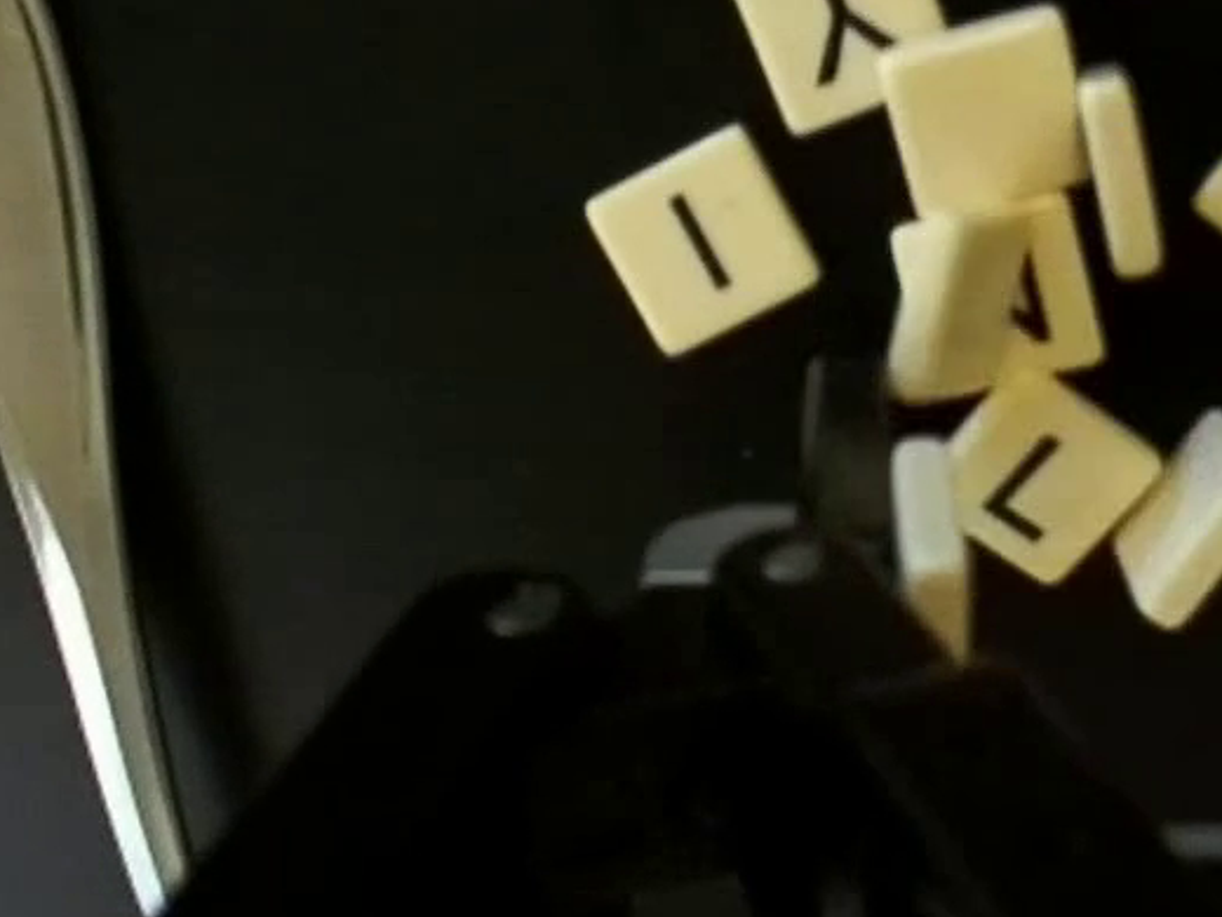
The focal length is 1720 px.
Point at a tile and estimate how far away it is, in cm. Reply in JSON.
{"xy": [699, 231], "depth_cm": 18.1}
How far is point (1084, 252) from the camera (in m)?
0.180
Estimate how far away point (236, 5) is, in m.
0.182
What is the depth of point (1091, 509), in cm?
18.4
